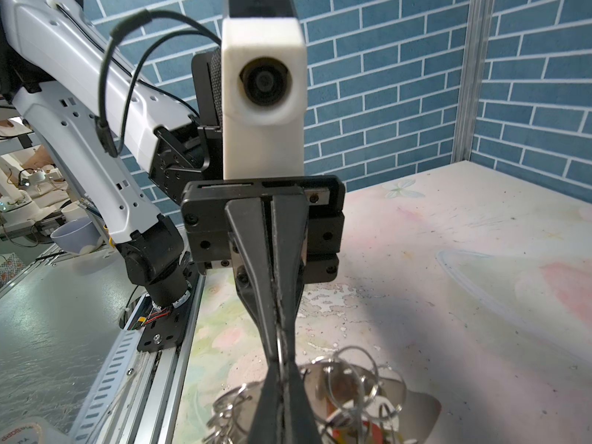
[request] Where along the depth axis is the point at column 202, row 387, counting from the camera?
(a) 87 millimeters
(b) 306 millimeters
(c) 47 millimeters
(d) 163 millimeters
[reply] b
[request] Let me know the depth of the point at column 515, row 45.
(a) 578 millimeters
(b) 87 millimeters
(c) 163 millimeters
(d) 307 millimeters
[reply] a
[request] Which one is closer up, the point at column 360, row 96 or the point at column 457, row 217?
(a) the point at column 457, row 217
(b) the point at column 360, row 96
[reply] a
